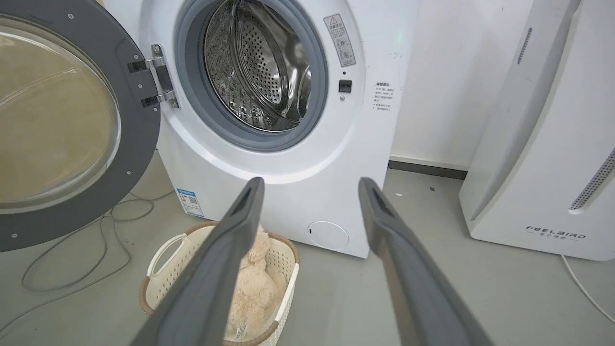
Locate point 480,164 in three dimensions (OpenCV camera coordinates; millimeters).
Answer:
(528, -18, 703)

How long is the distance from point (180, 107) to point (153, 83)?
0.077m

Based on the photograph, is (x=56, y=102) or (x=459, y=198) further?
(x=459, y=198)

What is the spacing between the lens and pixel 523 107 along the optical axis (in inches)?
20.24

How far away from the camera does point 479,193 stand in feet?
2.241

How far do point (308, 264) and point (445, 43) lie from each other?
2.612ft

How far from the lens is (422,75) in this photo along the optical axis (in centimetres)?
80.1

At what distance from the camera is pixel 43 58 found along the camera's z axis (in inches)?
14.26

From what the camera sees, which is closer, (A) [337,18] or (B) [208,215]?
(A) [337,18]

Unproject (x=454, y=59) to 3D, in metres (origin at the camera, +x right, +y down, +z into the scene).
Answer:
(0.479, -0.355, 0.748)

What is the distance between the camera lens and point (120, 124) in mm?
472

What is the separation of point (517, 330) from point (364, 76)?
0.655m

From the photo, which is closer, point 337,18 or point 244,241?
point 244,241

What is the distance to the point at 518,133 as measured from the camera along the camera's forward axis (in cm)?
53.7

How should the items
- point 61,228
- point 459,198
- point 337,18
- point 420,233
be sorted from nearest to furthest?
point 337,18, point 61,228, point 420,233, point 459,198

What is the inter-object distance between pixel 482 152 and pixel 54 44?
101.9cm

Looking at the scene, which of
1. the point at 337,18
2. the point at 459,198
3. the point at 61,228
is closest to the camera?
the point at 337,18

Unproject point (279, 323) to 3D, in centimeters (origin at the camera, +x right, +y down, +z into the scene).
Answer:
(-4.7, 27.4, 41.6)

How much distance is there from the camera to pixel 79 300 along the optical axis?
1.934ft

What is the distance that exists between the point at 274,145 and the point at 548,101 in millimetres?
575

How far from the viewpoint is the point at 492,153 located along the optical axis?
636 millimetres

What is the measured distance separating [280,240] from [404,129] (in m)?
0.661

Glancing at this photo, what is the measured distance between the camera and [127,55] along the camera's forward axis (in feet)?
1.482
